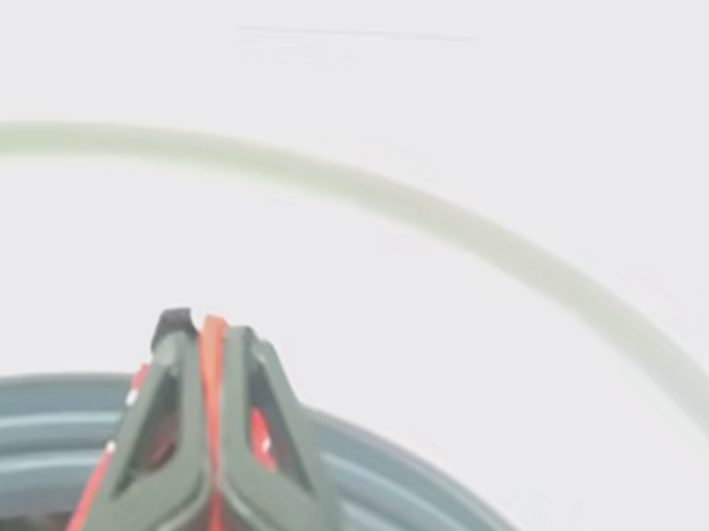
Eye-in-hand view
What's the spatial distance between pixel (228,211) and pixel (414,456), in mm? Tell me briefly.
I'd say 82 mm.
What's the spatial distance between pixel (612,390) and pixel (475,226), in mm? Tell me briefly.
I'd say 64 mm.
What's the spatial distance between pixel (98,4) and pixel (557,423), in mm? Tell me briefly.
I'd say 158 mm.
